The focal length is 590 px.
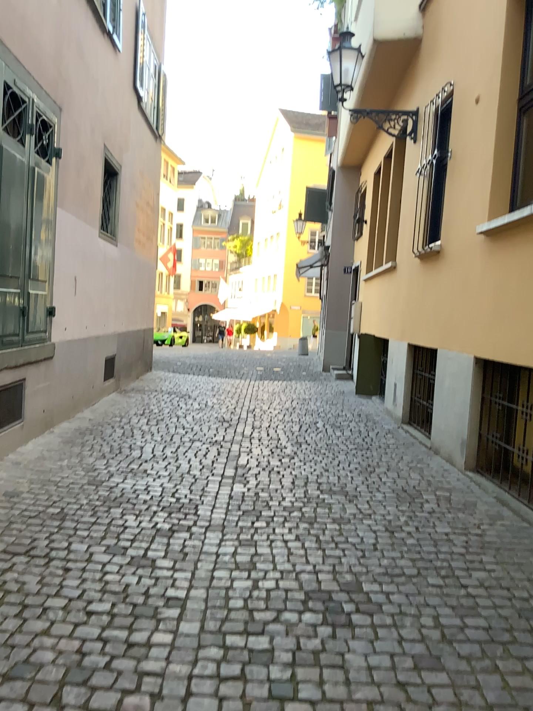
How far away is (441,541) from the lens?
3389mm

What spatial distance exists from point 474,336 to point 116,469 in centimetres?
307

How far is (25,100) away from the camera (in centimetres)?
459

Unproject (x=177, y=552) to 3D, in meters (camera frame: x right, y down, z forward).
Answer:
(-0.47, 1.09, 3.14)

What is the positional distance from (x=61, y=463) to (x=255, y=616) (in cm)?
248

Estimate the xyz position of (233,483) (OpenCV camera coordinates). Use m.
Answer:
(-0.24, 1.01, 4.37)

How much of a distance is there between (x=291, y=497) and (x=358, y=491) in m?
0.51

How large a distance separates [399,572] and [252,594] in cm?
79

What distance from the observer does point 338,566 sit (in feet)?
9.90

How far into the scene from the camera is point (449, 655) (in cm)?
226

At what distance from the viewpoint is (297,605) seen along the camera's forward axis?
8.53 feet

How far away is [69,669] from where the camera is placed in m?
2.06

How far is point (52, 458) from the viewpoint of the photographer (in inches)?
180

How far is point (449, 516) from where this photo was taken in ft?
12.5

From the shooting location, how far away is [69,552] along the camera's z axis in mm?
3021

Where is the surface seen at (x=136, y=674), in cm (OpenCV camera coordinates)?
(-46, 115, 207)

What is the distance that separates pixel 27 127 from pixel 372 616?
4364 mm
